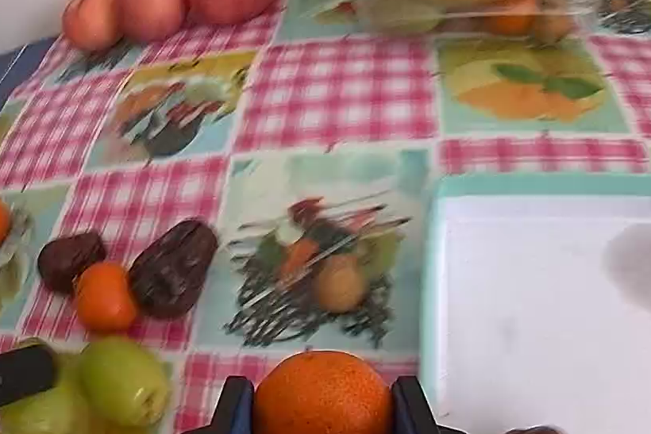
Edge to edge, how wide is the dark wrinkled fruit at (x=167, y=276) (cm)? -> 3.5 centimeters
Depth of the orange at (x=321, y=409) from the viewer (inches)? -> 4.2 inches
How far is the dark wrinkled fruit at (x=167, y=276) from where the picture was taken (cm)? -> 22.4 centimeters
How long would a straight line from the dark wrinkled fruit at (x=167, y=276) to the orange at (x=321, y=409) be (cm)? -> 14.2 centimeters
